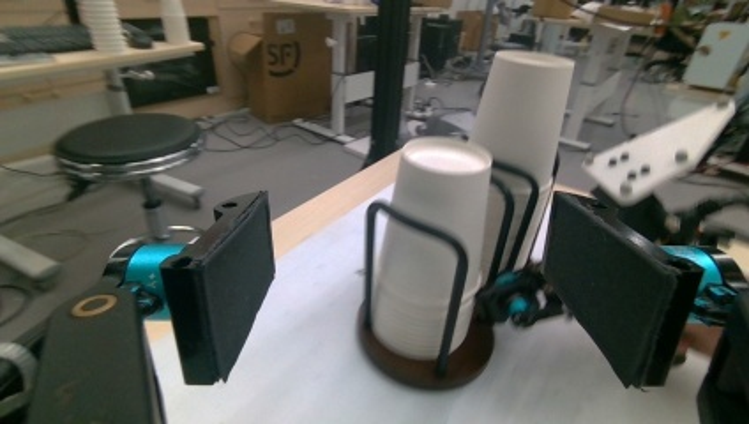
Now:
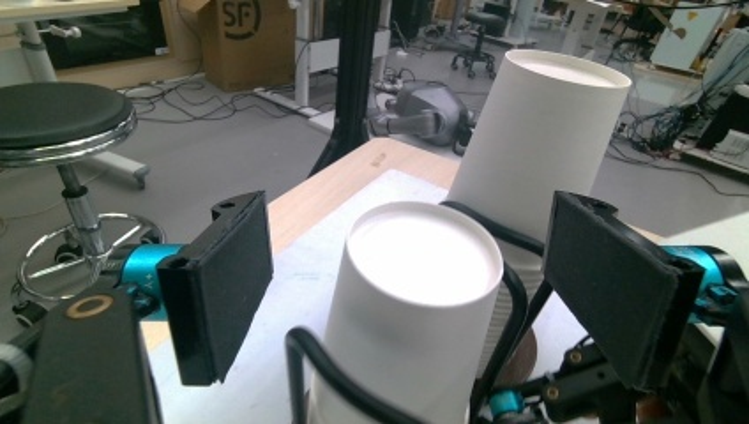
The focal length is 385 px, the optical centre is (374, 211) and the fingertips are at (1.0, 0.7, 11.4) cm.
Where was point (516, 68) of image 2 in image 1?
[502, 64]
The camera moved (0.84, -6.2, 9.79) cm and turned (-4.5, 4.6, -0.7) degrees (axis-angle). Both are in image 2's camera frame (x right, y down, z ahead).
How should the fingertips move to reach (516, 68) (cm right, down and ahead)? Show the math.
Same point in image 1: (502, 64)
Lens distortion: small
Corrected for the turn = (502, 64) rotated by (4.5, -4.6, 0.7) degrees = (474, 34)
Disparity in x = 474 - 516 = -42 px
Pixels from centre = 474 - 374 = 100 px
Depth = (focal length * move right - pixels from centre * move ahead) / disparity = (385 * 0.84 - 100 * 9.79) / (-42) = (323.4 - 979) / (-42) = -655.6 / (-42) = 15.6 cm
Right of the camera = (x - centre x) * depth / focal length = (516 - 374) * 15.6 / 385 = 5.8 cm
Down from the camera = (y - centre y) * depth / focal length = (68 - 211) * 15.6 / 385 = -5.8 cm
Offset = (right, down, depth) - fingertips = (5.8, -5.8, 15.6) - (1.0, 0.7, 11.4) = (4.8, -6.5, 4.2) cm
Between the fingers? no
